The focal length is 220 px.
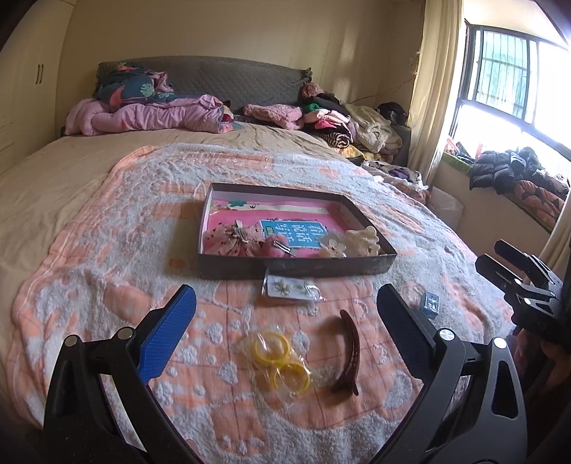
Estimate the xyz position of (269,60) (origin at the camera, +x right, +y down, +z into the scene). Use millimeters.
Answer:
(-164, -1734, 1773)

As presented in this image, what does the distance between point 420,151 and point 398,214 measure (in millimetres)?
1474

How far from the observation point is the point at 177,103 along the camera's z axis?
3.462 ft

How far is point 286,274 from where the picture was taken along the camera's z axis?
28.8 centimetres

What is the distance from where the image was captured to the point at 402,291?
0.31 meters

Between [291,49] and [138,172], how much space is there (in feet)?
7.18

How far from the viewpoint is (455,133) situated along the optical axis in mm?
1732

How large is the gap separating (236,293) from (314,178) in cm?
53.5

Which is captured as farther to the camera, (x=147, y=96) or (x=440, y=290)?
(x=147, y=96)

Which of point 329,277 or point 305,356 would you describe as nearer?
point 305,356

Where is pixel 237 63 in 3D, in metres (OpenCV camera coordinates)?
(-0.450, -1.569, 1.609)

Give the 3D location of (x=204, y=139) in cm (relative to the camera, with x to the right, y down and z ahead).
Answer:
(-38.4, -43.7, 94.7)

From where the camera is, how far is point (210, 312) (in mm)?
222

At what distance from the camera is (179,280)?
0.25 metres

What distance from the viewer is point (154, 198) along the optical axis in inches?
15.81

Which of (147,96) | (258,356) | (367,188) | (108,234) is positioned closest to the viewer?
(258,356)

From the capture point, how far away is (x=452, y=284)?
0.35 m

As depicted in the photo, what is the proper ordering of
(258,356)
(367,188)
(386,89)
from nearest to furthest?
(258,356), (367,188), (386,89)

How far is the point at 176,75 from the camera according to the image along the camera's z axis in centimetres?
146.2

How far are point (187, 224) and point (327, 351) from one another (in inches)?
11.34

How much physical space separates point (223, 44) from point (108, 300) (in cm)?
237.4

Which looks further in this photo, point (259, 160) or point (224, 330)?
point (259, 160)

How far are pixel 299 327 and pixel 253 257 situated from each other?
0.321 feet
